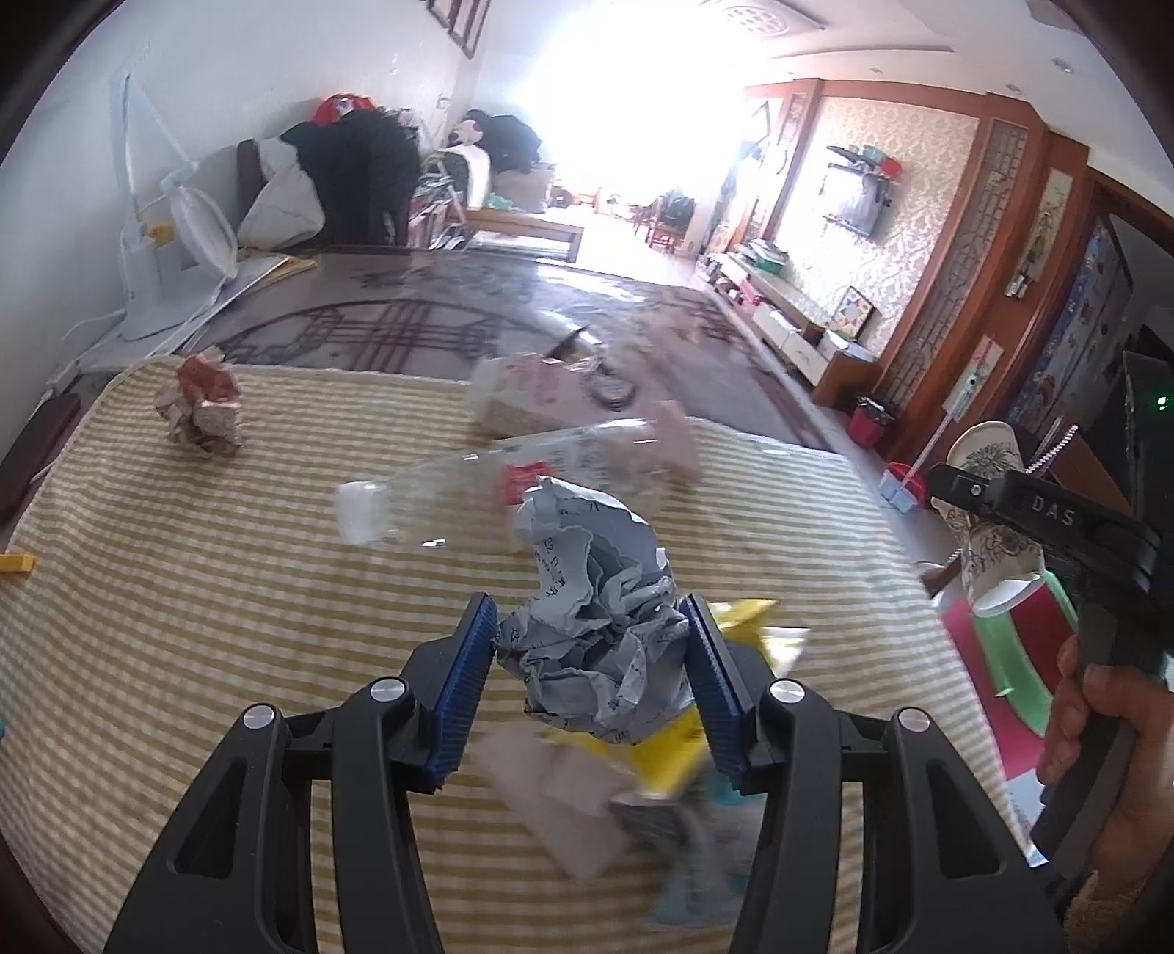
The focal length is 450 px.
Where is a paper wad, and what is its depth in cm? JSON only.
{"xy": [595, 624], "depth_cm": 9.6}
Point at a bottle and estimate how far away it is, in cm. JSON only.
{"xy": [500, 485], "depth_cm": 21.0}
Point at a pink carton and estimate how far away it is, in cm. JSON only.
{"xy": [529, 397], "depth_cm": 27.0}
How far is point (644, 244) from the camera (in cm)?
430.7
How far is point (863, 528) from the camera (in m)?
0.34
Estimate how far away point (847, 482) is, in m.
0.39
